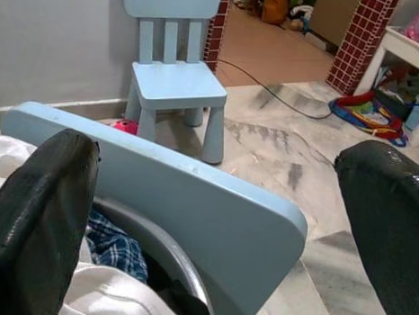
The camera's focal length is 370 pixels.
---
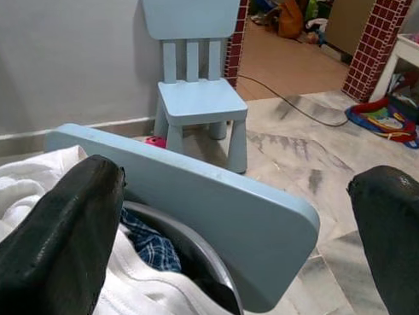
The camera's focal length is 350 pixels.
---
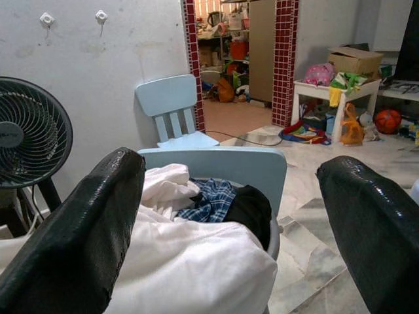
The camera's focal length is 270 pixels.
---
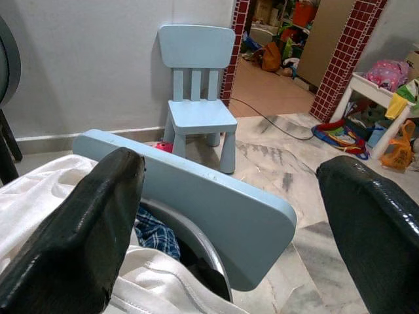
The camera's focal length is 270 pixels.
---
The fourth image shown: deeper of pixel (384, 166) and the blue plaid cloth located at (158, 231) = Pixel (384, 166).
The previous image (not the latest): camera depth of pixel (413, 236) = 0.059 m.
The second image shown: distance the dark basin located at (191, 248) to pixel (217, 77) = 1.107 m.
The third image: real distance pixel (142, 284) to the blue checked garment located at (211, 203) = 0.187 m.
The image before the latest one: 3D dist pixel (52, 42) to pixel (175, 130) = 0.744 m.
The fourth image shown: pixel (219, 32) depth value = 1.229 m.
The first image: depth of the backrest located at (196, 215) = 0.366 m.
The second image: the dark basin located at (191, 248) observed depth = 0.377 m.
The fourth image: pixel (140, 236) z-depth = 0.308 m.
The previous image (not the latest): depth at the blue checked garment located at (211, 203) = 0.422 m.
